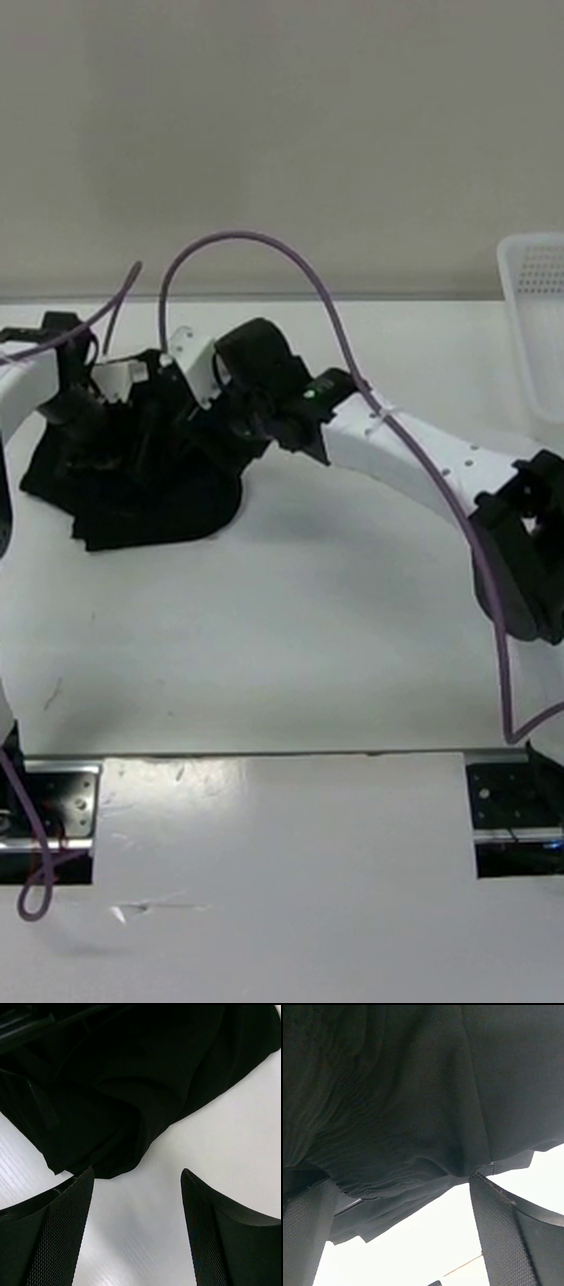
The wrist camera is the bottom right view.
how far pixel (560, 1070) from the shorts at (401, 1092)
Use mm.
Best guess: 85 millimeters.
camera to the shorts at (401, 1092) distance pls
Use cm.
Roughly 10.1 centimeters.
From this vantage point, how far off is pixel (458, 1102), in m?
0.112 meters from the camera.
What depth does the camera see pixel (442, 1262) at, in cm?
Close to 36.4 centimeters.
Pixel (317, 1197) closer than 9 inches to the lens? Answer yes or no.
Yes
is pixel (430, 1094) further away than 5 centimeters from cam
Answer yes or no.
Yes
